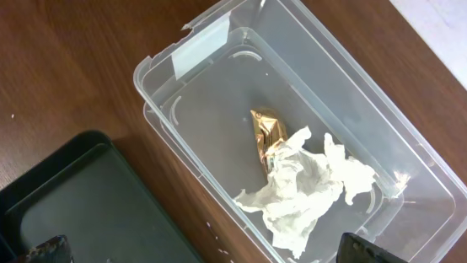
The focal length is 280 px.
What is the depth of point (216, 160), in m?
0.352
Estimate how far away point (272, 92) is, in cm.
36.8
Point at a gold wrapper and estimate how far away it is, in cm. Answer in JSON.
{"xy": [269, 126], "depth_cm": 33.1}
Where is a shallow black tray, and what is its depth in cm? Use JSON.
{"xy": [82, 198], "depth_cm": 33.6}
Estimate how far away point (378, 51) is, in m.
0.389
